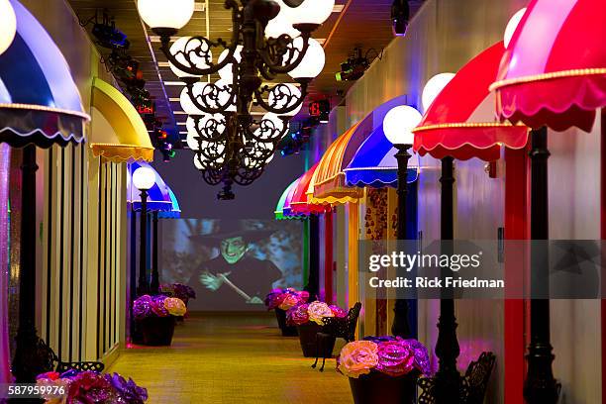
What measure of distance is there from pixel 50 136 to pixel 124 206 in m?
12.3

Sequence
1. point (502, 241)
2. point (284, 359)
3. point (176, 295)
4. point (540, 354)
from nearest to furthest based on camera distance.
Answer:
1. point (540, 354)
2. point (502, 241)
3. point (284, 359)
4. point (176, 295)

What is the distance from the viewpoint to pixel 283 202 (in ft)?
81.7

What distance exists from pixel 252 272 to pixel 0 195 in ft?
69.5

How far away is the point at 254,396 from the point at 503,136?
6.44 m

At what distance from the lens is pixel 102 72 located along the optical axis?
1437cm

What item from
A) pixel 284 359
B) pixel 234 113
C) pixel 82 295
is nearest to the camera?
pixel 234 113

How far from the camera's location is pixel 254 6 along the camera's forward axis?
5504mm

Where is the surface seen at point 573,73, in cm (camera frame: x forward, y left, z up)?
(402, -98, 46)

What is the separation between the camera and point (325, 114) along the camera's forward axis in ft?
60.0

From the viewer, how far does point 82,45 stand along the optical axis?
484 inches

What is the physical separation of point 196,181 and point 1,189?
21.2 metres

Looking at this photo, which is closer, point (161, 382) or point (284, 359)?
point (161, 382)

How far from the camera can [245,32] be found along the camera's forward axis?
584 cm

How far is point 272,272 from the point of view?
2872cm

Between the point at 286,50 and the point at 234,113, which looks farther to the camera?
the point at 234,113

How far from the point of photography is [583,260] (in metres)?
5.94

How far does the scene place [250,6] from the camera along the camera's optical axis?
5551mm

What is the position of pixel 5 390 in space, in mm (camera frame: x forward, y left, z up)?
(7336, 1967, -1247)

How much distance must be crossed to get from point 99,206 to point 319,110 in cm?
539

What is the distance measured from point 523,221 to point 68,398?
3270mm

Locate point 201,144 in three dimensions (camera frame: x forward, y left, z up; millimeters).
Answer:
(12562, 1149, 656)

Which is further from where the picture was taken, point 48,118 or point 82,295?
point 82,295
